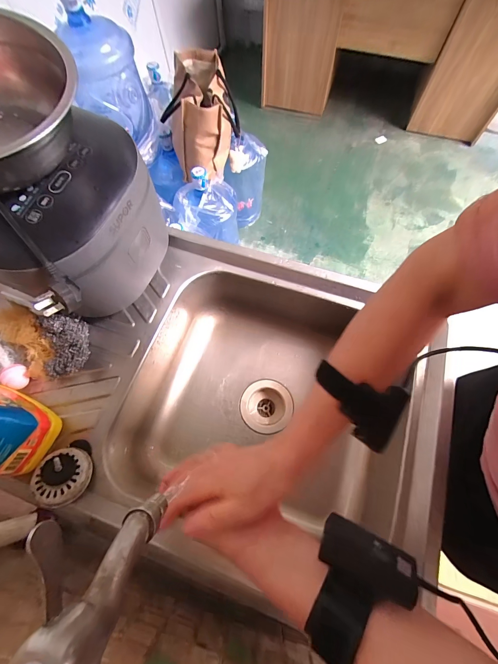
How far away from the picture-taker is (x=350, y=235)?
1.527 m

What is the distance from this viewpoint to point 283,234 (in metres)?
1.530

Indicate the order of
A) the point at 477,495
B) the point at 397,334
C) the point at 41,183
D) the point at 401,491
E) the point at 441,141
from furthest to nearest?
the point at 441,141
the point at 477,495
the point at 401,491
the point at 41,183
the point at 397,334

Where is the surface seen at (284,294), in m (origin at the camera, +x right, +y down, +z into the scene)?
(0.076, -0.081, 0.612)

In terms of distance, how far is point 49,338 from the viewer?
460mm

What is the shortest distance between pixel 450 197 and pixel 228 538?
1.980 m

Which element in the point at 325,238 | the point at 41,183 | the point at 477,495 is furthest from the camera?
the point at 325,238

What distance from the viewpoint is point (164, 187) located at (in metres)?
1.183

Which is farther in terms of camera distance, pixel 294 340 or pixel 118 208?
pixel 294 340

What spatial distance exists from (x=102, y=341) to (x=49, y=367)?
0.085 m

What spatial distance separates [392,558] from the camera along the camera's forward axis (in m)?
0.218

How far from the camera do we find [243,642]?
305 millimetres

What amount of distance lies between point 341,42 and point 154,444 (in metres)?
2.382

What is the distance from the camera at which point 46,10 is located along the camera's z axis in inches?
42.11

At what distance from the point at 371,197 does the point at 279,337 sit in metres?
1.373

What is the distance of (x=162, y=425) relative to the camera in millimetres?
556

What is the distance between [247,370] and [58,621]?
520mm

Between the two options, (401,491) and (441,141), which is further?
(441,141)

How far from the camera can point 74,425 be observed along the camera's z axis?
444mm

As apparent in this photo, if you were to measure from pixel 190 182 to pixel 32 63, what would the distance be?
85.1cm

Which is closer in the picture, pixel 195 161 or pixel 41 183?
pixel 41 183

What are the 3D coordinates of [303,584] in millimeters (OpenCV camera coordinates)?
(44, 202, 231)

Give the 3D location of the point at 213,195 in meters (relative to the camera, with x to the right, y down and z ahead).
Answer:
(-0.134, -0.520, 1.094)
